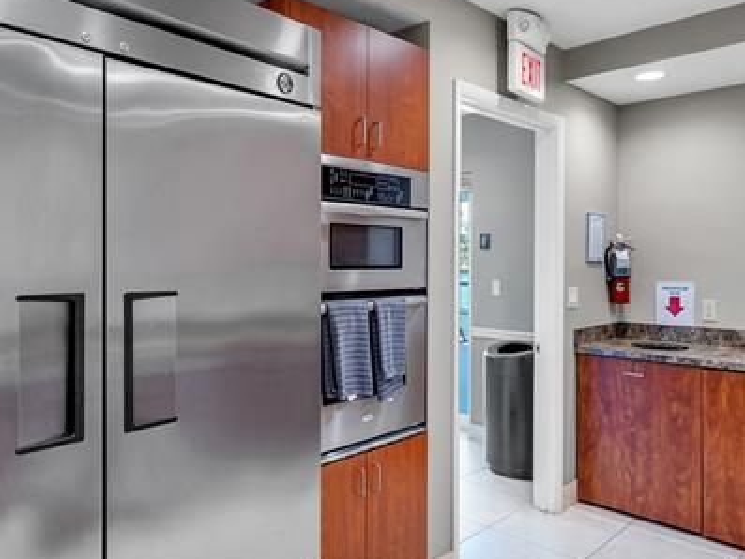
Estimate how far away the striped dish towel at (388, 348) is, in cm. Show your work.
Edges: (388, 298), (390, 396)
True size ≈ 37.0 cm
Size in the image = √((390 - 388)² + (396 - 298)²) = 98 px
Focal length ≈ 620 px
Distance from the camera = focal length × true size / size in the image = 620 × 37.0 / 98 = 234.1 cm
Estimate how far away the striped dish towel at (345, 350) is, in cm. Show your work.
Edges: (346, 299), (349, 401)
True size ≈ 35.9 cm
Size in the image = √((349 - 346)² + (401 - 299)²) = 102 px
Distance from the camera = focal length × true size / size in the image = 620 × 35.9 / 102 = 218.2 cm
